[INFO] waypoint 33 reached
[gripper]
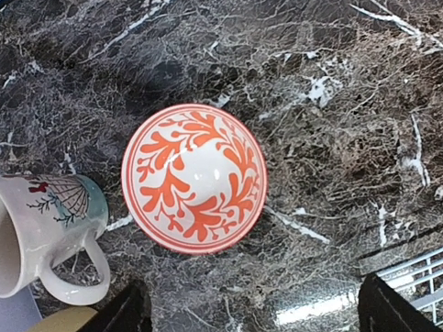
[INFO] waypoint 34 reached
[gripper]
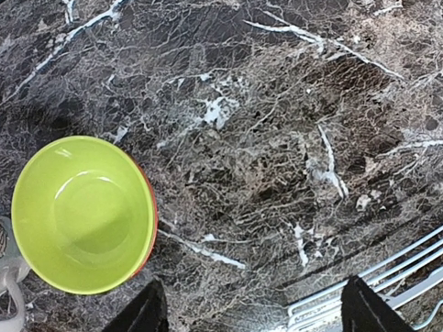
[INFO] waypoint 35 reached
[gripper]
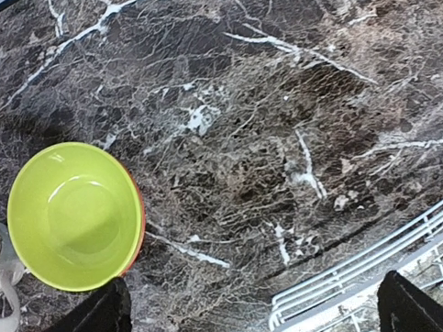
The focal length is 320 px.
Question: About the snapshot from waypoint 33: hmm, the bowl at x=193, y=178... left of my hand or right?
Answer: Left.

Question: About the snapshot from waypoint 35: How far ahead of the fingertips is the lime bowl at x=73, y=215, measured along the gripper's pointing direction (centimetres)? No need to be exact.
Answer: 12 cm.

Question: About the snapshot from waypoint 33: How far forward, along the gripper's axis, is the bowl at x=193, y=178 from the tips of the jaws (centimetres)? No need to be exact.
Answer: 17 cm.

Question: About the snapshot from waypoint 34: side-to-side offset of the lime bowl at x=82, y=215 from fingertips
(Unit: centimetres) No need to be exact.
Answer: Left: 14 cm.

